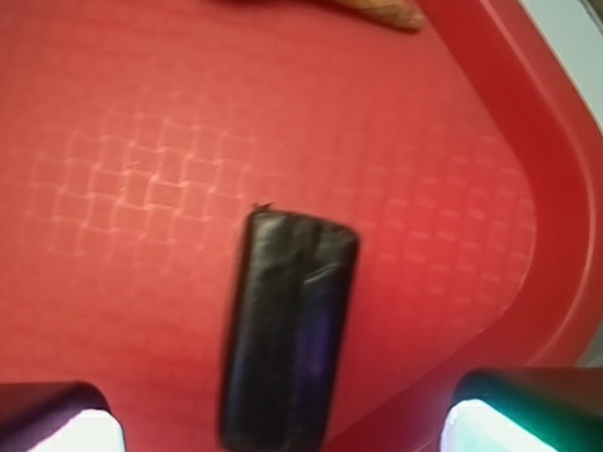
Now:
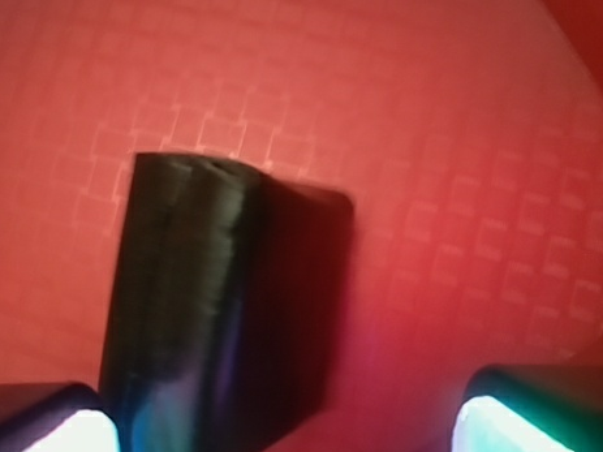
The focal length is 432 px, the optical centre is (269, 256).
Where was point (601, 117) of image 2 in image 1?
[498, 147]
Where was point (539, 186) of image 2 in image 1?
[451, 204]
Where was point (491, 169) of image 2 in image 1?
[415, 192]
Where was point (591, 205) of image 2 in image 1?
[491, 215]
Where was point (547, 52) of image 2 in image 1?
[456, 97]
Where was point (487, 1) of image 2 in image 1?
[409, 57]
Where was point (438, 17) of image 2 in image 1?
[371, 71]
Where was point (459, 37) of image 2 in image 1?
[387, 87]
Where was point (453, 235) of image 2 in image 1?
[388, 244]
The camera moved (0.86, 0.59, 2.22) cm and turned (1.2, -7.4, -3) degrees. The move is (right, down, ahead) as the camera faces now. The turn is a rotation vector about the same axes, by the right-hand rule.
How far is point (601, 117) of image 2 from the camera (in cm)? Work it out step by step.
Same point in image 1: (498, 147)
Lens distortion: too large to triangulate
Estimated depth ~ 9.2 cm
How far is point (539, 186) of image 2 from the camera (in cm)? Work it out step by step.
Same point in image 1: (451, 204)
Lens distortion: too large to triangulate
Estimated depth ~ 9.2 cm
